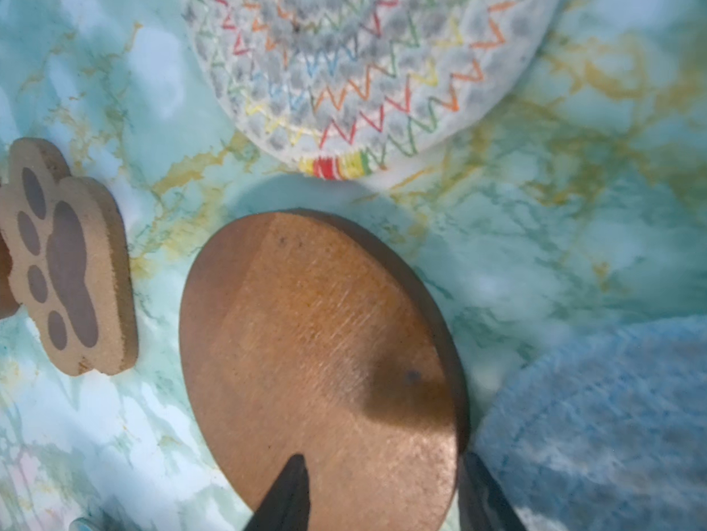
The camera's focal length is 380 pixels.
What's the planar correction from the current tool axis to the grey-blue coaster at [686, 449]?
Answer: You'd go 6.3 cm to the right and 2.2 cm up.
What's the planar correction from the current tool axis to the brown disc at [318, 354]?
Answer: You'd go 1.6 cm to the left and 1.7 cm up.
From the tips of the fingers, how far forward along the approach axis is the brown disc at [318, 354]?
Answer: 2.3 cm more.
